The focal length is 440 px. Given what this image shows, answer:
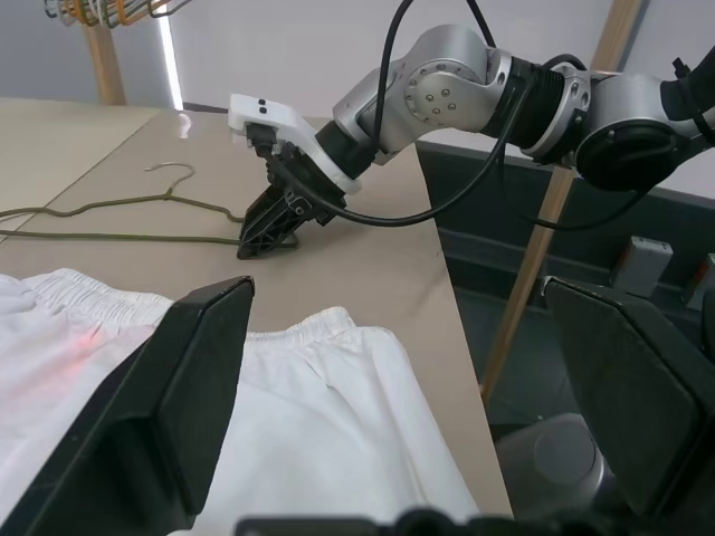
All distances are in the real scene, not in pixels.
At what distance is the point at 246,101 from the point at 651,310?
321 millimetres

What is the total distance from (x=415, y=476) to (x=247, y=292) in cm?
17.2

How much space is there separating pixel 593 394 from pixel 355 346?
0.224 metres

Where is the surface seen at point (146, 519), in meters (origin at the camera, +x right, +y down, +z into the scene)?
(-0.031, 0.037, 0.064)

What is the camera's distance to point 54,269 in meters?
0.364

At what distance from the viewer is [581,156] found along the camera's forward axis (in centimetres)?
32.1

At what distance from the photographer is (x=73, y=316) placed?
0.307 meters

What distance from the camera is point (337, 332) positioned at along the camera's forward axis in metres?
0.312

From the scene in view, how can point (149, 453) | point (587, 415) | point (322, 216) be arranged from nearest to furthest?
1. point (149, 453)
2. point (587, 415)
3. point (322, 216)

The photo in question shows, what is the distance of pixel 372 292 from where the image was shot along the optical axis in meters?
0.364

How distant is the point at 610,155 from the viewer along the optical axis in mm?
309

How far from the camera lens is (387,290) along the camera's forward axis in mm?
366

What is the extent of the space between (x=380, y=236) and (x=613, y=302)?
13.93 inches

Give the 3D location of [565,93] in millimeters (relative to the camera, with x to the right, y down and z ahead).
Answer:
(150, -126, 313)

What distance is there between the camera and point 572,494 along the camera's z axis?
0.351 meters

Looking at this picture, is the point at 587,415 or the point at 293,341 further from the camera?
the point at 293,341

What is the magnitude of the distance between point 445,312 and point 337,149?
6.13 inches

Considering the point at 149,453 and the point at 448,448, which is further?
the point at 448,448

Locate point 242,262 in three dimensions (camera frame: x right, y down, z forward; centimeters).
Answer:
(-9.9, -0.4, 38.3)

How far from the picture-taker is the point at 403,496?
0.721ft

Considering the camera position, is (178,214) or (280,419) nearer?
(280,419)

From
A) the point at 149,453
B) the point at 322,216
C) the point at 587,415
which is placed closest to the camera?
the point at 149,453

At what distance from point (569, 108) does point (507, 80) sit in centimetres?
5.0
